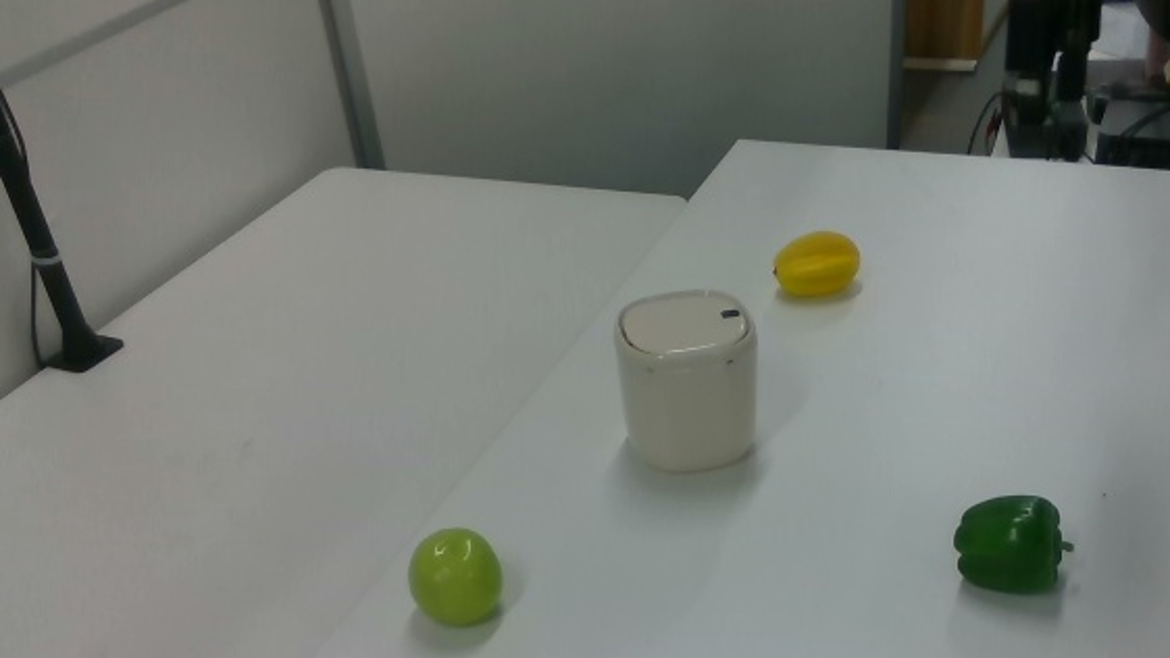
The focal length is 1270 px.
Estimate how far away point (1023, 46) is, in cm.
101.0
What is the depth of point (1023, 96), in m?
1.02
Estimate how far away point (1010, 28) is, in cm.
98.2
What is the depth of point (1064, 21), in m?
1.00
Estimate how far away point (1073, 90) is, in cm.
108.3
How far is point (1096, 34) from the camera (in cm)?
107.2
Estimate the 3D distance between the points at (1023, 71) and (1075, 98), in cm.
11.8
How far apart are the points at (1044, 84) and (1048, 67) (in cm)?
1.3
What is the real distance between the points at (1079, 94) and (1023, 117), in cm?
9.1
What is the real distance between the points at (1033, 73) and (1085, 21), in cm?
9.3
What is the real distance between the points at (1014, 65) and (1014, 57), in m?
0.007
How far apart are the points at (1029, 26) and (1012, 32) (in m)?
0.01
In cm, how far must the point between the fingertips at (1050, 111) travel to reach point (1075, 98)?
4.0
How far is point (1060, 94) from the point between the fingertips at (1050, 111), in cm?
4.1
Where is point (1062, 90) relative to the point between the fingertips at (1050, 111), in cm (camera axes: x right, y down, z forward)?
1.9, -2.5, 2.6
